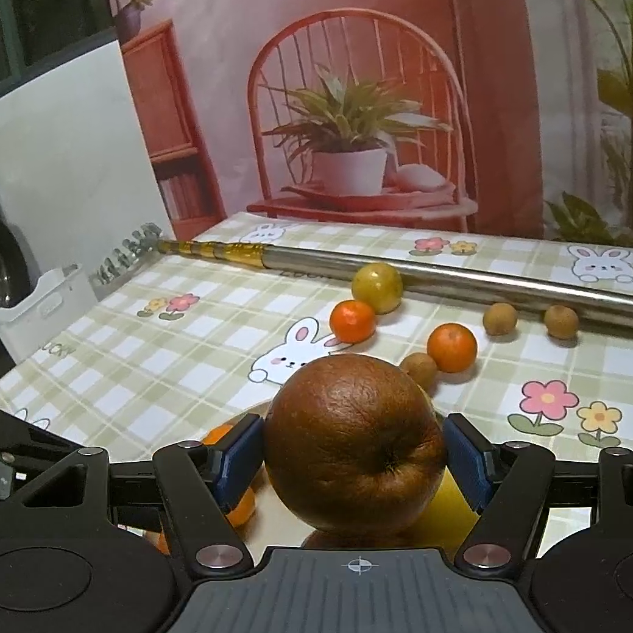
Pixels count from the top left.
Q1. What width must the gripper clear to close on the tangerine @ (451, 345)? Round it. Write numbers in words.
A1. Four centimetres

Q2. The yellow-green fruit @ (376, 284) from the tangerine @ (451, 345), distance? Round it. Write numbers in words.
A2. Eleven centimetres

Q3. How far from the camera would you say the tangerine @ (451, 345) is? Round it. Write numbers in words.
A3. Thirty-four centimetres

